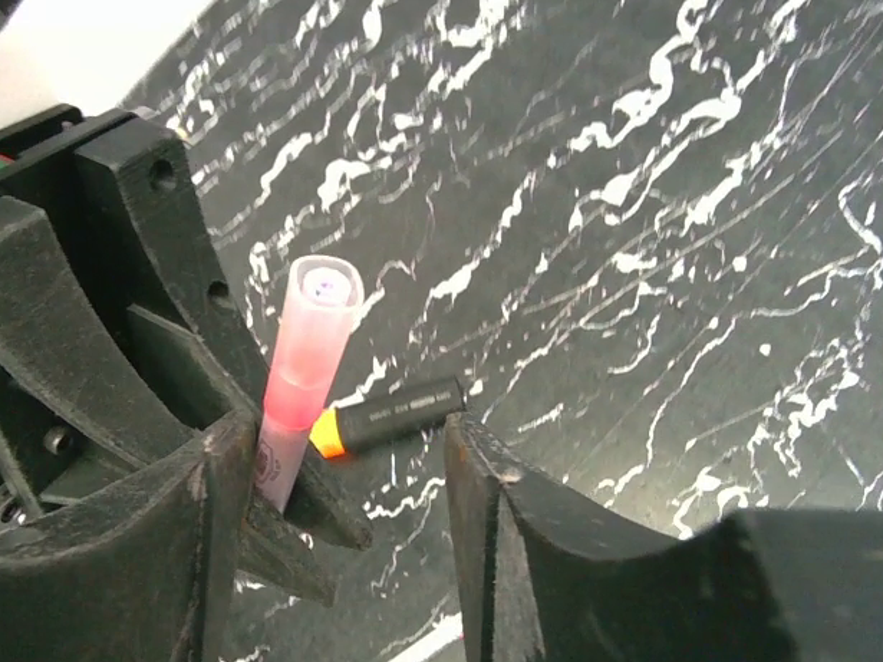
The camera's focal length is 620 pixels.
The Euclidean distance from the gripper fingertips to the thin pink marker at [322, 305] is four centimetres.
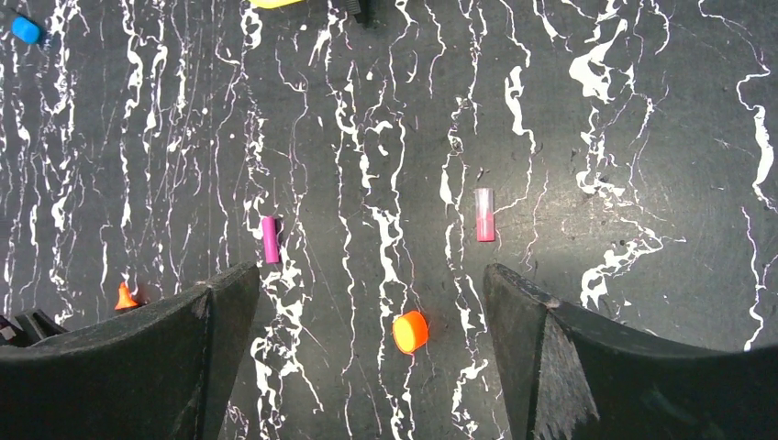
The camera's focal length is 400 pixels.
The Euclidean distance from the gripper fingertips to the orange cap at [409, 327] is fifteen centimetres.
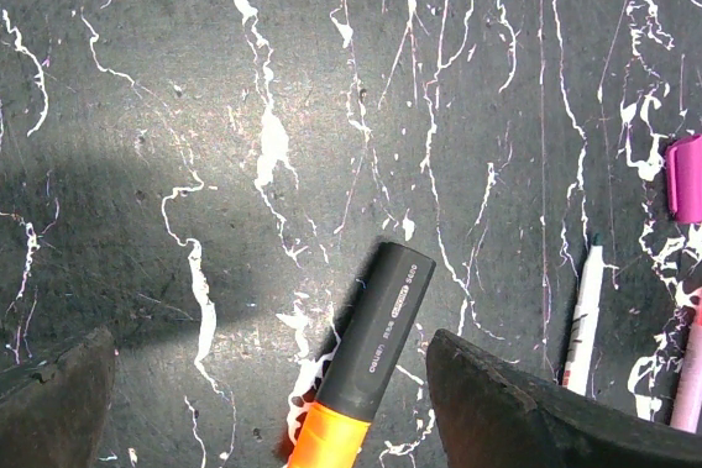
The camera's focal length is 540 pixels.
The Euclidean distance from the gripper fingertips to the thin white pen is eighteen centimetres.
